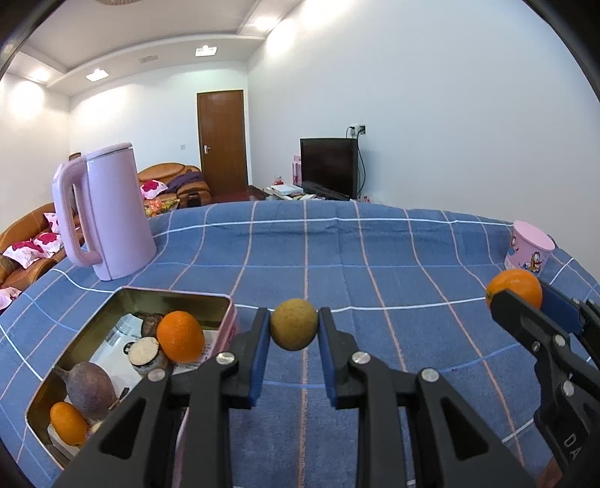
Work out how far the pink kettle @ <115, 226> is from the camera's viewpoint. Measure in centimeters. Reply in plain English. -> The distance between the lens and the pink kettle @ <115, 226> is 27.8 cm.
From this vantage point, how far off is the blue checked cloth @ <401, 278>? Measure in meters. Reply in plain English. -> The blue checked cloth @ <401, 278> appears at a camera distance of 0.286 m.
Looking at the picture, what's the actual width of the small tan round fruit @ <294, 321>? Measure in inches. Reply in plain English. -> Measured across, the small tan round fruit @ <294, 321> comes to 0.9 in.
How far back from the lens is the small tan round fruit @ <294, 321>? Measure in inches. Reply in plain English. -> In camera coordinates, the small tan round fruit @ <294, 321> has a depth of 4.1 in.
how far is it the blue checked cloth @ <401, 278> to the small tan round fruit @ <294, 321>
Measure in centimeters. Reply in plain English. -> In the real scene, the blue checked cloth @ <401, 278> and the small tan round fruit @ <294, 321> are separated by 23.2 cm, point to point.
